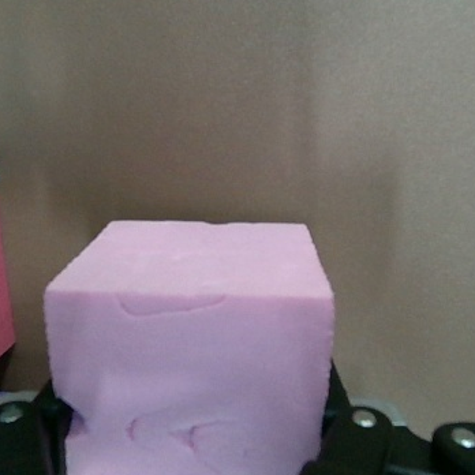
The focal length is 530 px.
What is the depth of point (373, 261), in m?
0.172
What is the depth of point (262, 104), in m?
0.166
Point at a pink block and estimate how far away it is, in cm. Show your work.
Pixel: (191, 328)
Opposite edges: (51, 363), (329, 363)
Size in the image = 329 - 51 = 278 px
True size ≈ 6.1 cm
Depth = focal length * true size / size in the image = 530 * 6.1 / 278 = 11.6 cm
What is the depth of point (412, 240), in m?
0.169
